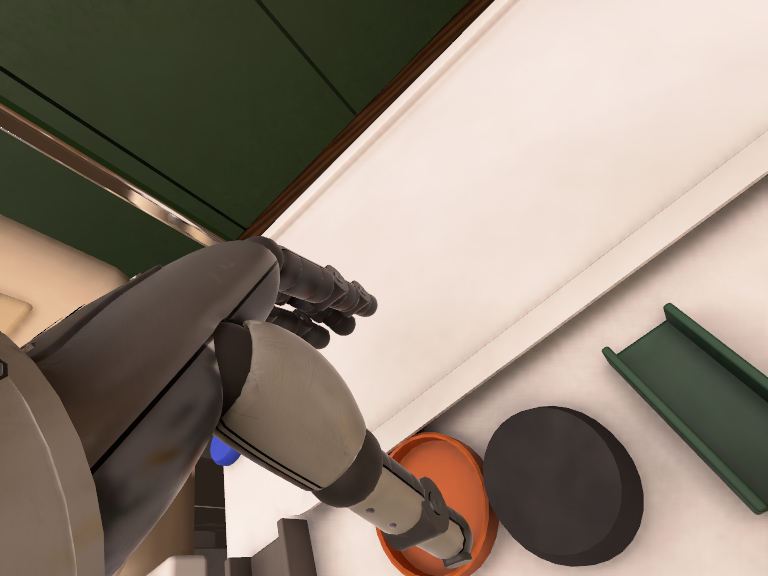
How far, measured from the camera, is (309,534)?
1.233 feet

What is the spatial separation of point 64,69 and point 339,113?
1256mm

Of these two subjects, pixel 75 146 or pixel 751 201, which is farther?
pixel 75 146

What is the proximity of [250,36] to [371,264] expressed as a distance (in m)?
1.897

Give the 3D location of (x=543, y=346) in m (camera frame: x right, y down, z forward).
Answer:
(0.132, 0.049, 0.324)

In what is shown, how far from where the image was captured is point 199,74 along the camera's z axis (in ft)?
6.175

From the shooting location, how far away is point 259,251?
0.104 metres

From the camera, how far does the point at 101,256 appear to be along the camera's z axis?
2278 mm

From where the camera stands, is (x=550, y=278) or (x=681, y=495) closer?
(x=681, y=495)

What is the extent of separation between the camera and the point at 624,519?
22.0 cm

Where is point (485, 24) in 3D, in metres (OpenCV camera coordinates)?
(0.147, -0.382, 0.564)

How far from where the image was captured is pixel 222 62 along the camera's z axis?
188.3cm

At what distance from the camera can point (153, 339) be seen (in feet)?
0.202

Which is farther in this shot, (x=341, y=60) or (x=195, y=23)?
(x=341, y=60)

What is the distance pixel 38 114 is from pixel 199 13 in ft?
2.849

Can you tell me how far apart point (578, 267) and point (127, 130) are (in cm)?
228.0

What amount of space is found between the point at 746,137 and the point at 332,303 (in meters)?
0.348

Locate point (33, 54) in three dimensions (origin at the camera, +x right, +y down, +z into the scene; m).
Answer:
(-1.481, -0.987, 1.646)

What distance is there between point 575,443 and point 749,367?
0.341ft

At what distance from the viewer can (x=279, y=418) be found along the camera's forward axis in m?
0.074

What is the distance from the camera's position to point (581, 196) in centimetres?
35.7

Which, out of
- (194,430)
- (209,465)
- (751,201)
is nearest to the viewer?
(194,430)

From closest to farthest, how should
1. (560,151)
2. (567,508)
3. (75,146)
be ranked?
(567,508)
(560,151)
(75,146)
